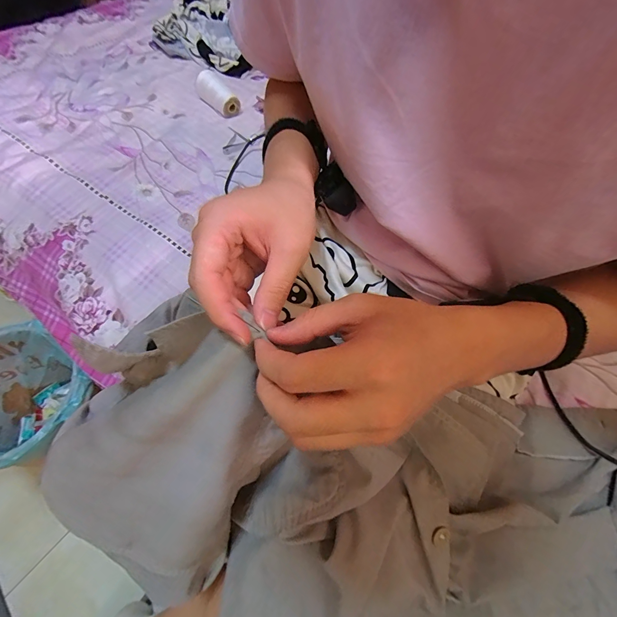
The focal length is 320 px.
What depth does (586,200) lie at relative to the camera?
0.204 meters

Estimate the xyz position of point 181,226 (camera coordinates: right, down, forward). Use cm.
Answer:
(-21.8, -14.1, 55.2)

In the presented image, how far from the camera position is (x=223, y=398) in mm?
206

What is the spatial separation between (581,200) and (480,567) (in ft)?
1.119

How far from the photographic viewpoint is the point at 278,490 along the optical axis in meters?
0.281

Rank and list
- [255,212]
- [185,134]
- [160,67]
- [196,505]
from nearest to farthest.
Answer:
[255,212], [196,505], [185,134], [160,67]

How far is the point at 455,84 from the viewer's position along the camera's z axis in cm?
20.7

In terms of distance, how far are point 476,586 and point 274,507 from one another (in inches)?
8.48

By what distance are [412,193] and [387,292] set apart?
0.376 feet

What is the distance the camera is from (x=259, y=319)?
0.204 metres

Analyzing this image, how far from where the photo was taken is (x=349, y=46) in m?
0.224

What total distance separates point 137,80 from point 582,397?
1.104m

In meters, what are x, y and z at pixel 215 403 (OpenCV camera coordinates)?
(-0.060, 0.061, 0.207)

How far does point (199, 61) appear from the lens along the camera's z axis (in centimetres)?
84.2

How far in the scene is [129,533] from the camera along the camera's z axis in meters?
0.263

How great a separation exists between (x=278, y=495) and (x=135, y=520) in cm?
11.3

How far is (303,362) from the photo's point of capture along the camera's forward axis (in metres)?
0.160

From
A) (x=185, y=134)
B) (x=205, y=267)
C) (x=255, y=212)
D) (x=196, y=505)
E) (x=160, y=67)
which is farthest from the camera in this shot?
(x=160, y=67)

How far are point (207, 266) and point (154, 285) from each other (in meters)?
0.362

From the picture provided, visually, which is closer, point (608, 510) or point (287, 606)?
point (287, 606)

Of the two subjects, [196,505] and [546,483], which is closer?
[196,505]

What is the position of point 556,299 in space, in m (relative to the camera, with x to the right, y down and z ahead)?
(0.191, -0.007, 0.248)

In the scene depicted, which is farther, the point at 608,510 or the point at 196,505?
the point at 608,510
